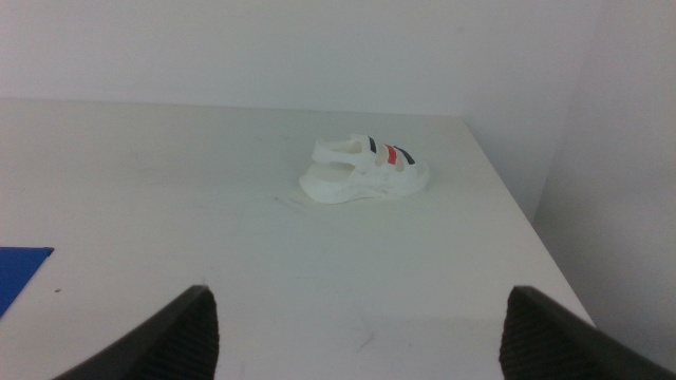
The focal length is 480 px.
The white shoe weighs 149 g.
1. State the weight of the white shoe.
149 g
2. How far does the table at (158, 190) lie from the point of view of this shot? Use cm. No need to be exact. Spell it out.
forty-five centimetres
3. please estimate depth for the point at (381, 42)
Use cm. No need to be exact. Spell it out.
sixty-one centimetres
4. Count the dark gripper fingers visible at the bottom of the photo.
There are two dark gripper fingers.
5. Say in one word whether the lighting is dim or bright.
Dim
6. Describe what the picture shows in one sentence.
A white clog-style shoe with dark and red stripes sits on a pale tabletop, with a blue object at the left edge and two dark gripper fingers at the bottom.
7. Which has the lower depth value, the shoe at (363, 172) or the point at (431, 149)?
the shoe at (363, 172)
8. At what distance from the camera does the point at (268, 33) appear? Use cm. No need to be exact. Spell it out.
sixty centimetres
